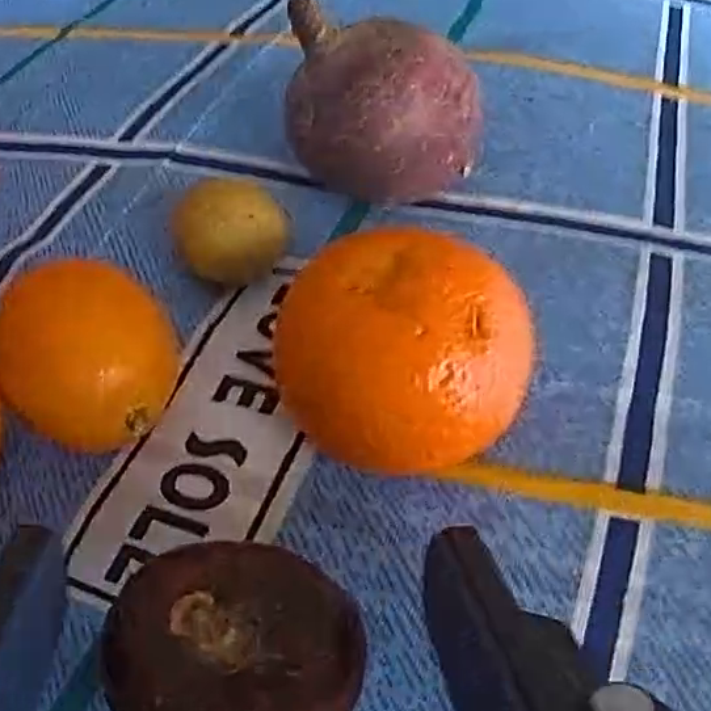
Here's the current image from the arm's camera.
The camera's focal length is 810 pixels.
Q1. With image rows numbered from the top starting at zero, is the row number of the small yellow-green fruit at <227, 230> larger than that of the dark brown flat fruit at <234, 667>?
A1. No

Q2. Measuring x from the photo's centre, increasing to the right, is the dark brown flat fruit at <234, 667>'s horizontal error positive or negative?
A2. Negative

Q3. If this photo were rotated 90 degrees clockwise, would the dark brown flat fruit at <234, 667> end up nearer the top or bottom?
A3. Top

